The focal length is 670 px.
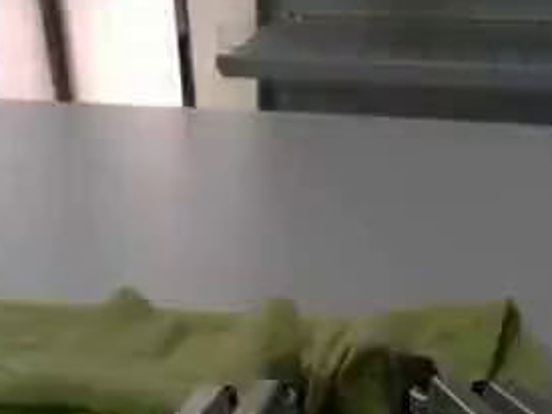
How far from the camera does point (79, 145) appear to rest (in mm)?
557

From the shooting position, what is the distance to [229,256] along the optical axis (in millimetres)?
370

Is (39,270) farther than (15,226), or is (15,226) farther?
(15,226)

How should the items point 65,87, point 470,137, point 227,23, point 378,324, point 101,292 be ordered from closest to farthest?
point 378,324 < point 101,292 < point 470,137 < point 227,23 < point 65,87

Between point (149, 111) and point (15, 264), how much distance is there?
303 mm

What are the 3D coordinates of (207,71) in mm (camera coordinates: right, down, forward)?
(-180, -362, 1826)

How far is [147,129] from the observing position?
594mm

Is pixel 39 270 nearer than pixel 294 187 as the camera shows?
Yes

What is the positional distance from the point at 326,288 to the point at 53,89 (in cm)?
185.3

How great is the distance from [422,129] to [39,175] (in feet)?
1.012

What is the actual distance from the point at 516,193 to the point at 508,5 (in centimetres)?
108.0

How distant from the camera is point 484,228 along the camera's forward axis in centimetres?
39.0

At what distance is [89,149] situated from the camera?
1.806 ft

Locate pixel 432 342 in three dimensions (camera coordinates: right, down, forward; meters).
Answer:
(0.067, 0.058, 0.276)

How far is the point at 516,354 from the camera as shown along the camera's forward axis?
0.904 feet

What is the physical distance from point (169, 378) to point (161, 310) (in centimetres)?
6.1

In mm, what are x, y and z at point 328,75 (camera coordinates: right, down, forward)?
(90, -222, 1136)

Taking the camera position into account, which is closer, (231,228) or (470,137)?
(231,228)

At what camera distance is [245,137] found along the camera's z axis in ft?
1.860

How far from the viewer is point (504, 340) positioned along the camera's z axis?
281mm

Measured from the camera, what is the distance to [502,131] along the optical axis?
1.827 feet

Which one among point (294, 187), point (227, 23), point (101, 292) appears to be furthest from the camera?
point (227, 23)

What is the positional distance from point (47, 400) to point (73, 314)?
2.51 inches
